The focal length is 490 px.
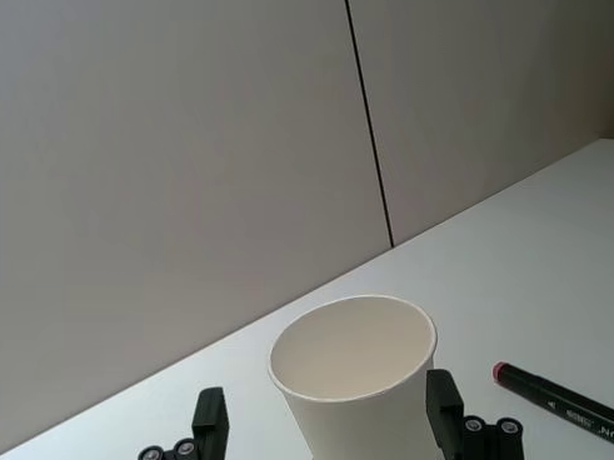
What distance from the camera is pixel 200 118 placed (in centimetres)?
43.6

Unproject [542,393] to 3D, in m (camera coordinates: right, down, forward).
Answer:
(0.153, 0.106, 0.318)

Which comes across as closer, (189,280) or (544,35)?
(189,280)

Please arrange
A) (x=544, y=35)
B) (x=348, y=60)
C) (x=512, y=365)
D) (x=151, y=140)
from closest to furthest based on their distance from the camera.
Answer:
(x=512, y=365), (x=151, y=140), (x=348, y=60), (x=544, y=35)

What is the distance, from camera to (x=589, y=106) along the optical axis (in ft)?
2.45

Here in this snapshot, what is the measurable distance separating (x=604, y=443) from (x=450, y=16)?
0.45m

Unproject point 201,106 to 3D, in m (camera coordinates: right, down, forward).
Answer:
(-0.093, -0.109, 0.434)

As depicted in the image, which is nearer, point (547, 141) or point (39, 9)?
point (39, 9)

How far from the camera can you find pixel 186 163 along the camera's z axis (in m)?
0.44

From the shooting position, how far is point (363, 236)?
56.6 cm

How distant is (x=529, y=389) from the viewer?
12.83 inches

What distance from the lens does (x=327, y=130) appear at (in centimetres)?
50.7

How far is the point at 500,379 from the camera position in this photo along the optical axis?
345 millimetres

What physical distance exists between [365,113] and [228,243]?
7.96 inches

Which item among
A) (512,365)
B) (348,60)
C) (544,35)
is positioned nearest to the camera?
(512,365)

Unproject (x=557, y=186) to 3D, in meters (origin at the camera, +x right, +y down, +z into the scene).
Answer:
(0.332, -0.057, 0.652)

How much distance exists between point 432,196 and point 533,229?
4.80 inches

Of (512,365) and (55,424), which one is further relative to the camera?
(55,424)

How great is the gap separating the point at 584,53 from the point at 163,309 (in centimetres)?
67.4

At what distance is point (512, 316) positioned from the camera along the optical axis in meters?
0.42

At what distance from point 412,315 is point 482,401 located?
131 millimetres

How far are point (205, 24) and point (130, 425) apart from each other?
0.34 metres

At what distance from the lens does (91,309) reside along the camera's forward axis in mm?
422
